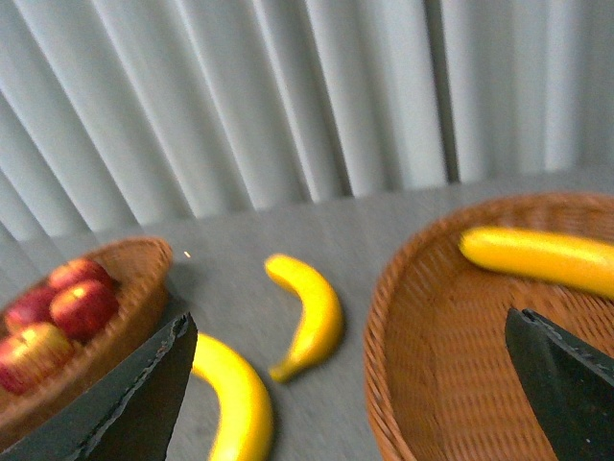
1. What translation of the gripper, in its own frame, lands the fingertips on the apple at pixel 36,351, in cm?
29.1 cm left, 23.2 cm down and 20.4 cm forward
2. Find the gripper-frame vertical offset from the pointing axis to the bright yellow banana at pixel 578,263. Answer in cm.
10.5 cm down
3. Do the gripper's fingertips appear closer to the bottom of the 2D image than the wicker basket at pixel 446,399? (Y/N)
N
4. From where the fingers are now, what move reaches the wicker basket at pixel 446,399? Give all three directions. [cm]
9.4 cm right, 17.5 cm down and 10.7 cm forward
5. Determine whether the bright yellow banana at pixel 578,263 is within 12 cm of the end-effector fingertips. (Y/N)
N
